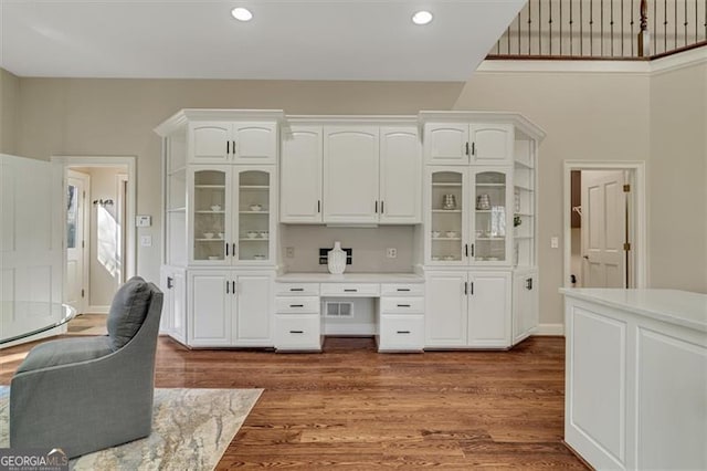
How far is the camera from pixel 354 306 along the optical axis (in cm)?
422

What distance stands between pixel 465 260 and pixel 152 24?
3.71 m

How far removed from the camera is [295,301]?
370 centimetres

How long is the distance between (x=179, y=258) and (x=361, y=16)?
10.5ft

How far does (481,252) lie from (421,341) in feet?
3.77

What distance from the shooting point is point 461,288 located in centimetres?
372

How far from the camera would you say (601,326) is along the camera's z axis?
1782 millimetres

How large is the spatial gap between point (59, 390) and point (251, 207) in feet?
7.58

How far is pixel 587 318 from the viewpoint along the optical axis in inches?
74.6

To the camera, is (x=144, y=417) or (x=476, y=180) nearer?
(x=144, y=417)

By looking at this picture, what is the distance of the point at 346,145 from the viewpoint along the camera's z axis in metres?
3.90

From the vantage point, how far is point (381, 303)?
372 centimetres

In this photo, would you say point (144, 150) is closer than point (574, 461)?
No

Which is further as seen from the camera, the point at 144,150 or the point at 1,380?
the point at 144,150

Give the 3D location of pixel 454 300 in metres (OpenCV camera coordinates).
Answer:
(1.05, 0.67, 3.72)

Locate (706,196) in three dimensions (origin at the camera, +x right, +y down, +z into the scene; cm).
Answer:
(399, -44, 404)

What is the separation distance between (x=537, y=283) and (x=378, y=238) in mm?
1947

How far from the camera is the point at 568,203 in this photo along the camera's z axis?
4.35 metres

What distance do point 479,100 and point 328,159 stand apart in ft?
6.69

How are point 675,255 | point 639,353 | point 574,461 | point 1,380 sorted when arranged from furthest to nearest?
point 675,255
point 1,380
point 574,461
point 639,353

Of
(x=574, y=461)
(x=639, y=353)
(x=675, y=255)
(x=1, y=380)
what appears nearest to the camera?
(x=639, y=353)

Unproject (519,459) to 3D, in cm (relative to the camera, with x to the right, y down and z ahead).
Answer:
(92, 124, 198)

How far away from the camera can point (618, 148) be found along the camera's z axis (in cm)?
439
